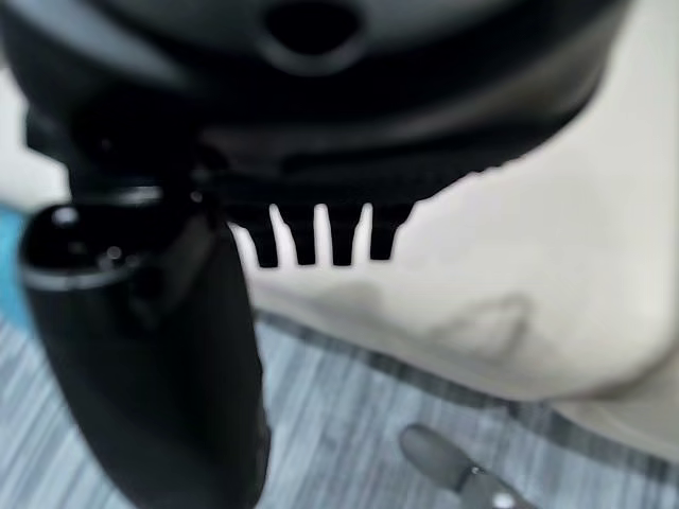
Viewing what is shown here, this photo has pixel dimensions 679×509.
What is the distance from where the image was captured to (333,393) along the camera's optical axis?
66.5cm

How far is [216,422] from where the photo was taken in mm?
75

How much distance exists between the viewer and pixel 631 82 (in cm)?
22.5

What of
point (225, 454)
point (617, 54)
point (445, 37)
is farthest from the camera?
point (617, 54)

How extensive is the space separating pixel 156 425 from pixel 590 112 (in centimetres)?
31.1

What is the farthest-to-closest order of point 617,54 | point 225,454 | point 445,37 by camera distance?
point 617,54
point 225,454
point 445,37

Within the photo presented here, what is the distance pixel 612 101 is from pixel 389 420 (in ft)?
1.909

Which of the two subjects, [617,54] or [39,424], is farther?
[39,424]

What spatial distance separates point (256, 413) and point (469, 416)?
60.9 cm

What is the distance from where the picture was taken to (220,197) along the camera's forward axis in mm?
68

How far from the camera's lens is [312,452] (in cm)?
64.3

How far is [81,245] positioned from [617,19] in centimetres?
19.2

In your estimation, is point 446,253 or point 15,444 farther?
point 15,444

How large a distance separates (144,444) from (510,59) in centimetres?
9.8

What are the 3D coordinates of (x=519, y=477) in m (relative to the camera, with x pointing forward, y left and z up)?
(0.538, -0.306, -0.360)

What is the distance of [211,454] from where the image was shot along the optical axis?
0.077 m

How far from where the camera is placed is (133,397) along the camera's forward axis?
62mm

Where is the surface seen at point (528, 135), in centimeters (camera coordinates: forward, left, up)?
(6.0, -3.6, 2.4)

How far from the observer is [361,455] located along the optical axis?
61.6 centimetres

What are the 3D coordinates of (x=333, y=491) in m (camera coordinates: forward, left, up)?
(0.611, 0.009, -0.433)

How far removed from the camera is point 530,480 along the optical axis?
20.97 inches

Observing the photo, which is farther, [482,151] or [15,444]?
[15,444]

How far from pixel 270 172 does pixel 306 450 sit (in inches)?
27.84
